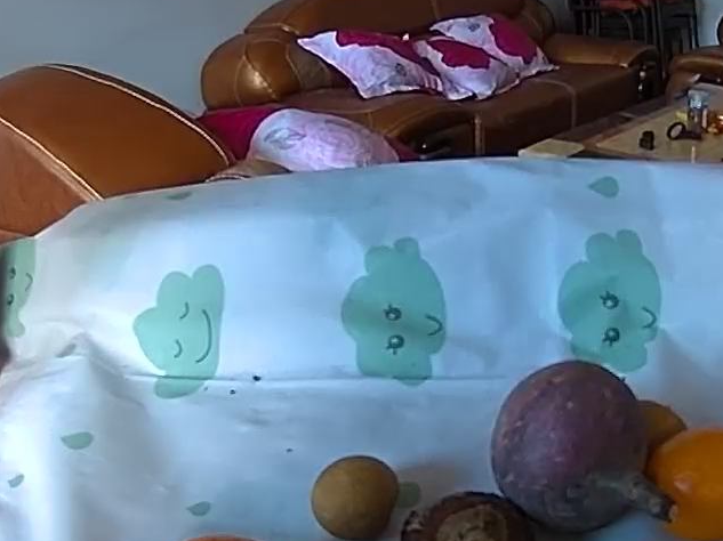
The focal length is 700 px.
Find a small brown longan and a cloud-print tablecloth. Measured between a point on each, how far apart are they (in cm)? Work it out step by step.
Small brown longan: pixel (355, 497), depth ≈ 20.6 cm
Cloud-print tablecloth: pixel (250, 297), depth ≈ 30.0 cm
Difference in the image plane ≈ 9.0 cm
Depth difference = 30.0 - 20.6 = 9.4 cm
Distance = √(difference in the image plane² + depth difference²) = √(9.0² + 9.4²) = 13.0 cm
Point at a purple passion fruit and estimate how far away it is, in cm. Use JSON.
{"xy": [570, 445], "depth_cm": 18.7}
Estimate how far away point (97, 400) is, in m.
0.27
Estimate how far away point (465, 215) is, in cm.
30.0
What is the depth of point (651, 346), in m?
0.28
